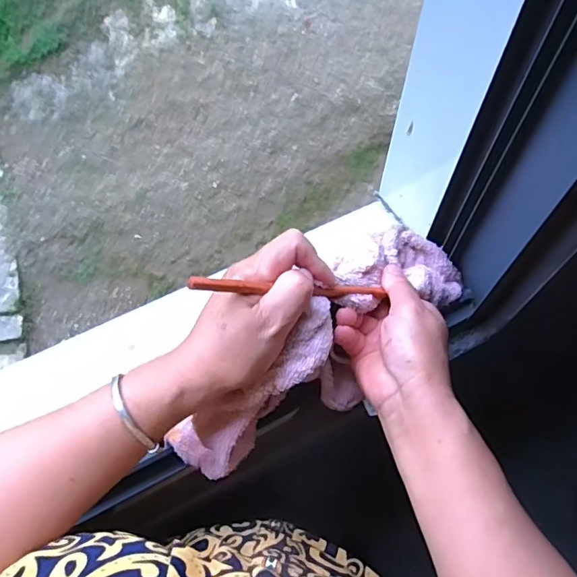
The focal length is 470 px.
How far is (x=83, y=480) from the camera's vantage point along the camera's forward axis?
270mm

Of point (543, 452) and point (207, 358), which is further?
point (543, 452)

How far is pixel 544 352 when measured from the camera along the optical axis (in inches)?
57.89

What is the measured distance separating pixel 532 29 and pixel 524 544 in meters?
0.278

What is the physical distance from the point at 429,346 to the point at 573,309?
1357mm

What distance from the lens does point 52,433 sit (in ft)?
0.887

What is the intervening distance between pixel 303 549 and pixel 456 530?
122 millimetres

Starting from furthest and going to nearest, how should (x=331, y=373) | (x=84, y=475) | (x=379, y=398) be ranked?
(x=331, y=373)
(x=379, y=398)
(x=84, y=475)

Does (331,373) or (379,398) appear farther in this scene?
(331,373)

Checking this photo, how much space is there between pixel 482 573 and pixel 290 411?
0.560ft

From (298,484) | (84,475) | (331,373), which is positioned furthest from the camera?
(298,484)

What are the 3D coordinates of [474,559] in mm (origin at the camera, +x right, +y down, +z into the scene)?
(106, 155, 270)

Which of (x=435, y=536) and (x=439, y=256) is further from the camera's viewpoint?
(x=439, y=256)

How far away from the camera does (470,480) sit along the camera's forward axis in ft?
0.924

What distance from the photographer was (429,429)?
0.975 ft

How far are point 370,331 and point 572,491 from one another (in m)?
1.258

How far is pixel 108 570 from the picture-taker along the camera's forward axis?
0.728ft

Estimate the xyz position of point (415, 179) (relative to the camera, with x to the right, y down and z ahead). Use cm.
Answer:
(11.5, -9.8, 42.7)

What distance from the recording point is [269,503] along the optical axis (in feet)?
2.056

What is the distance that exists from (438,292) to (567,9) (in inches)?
8.27

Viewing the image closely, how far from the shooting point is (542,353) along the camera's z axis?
4.835ft

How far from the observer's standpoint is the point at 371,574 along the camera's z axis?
1.223 feet

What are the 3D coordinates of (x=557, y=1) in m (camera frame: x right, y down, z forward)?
(0.127, -0.136, 0.223)
